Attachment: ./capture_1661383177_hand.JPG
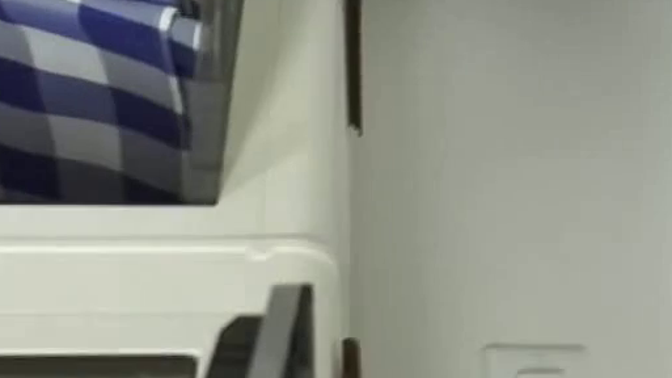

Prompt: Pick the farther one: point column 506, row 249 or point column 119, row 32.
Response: point column 506, row 249

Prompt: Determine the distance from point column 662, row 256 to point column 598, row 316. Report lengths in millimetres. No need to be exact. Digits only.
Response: 76

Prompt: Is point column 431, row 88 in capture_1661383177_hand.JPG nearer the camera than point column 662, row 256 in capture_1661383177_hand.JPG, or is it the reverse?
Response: point column 662, row 256 in capture_1661383177_hand.JPG

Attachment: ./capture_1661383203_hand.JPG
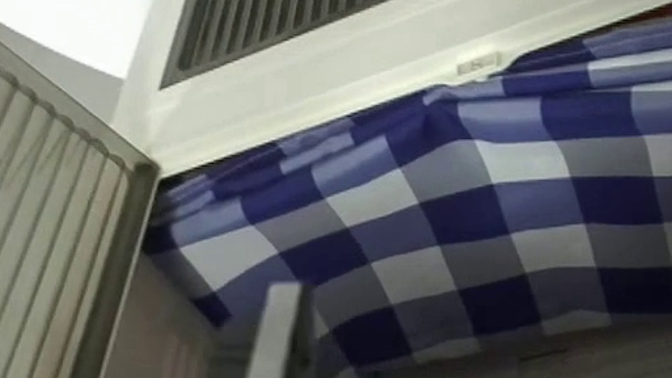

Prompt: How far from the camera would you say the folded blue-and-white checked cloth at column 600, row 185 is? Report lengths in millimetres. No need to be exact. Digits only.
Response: 509

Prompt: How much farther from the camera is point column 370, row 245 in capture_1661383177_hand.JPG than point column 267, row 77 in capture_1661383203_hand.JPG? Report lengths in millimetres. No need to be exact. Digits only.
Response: 230

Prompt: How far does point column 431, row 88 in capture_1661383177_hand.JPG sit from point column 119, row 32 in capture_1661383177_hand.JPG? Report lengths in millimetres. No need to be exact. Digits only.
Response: 402

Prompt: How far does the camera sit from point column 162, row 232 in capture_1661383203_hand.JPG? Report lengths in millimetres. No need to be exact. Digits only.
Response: 537

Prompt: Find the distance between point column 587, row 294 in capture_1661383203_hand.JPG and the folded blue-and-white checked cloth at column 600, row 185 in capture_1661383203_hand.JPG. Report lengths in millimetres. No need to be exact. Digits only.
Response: 102

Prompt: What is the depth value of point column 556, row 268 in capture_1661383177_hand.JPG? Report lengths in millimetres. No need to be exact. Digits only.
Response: 722

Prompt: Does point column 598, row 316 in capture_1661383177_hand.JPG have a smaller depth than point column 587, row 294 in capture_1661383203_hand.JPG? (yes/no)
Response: No.

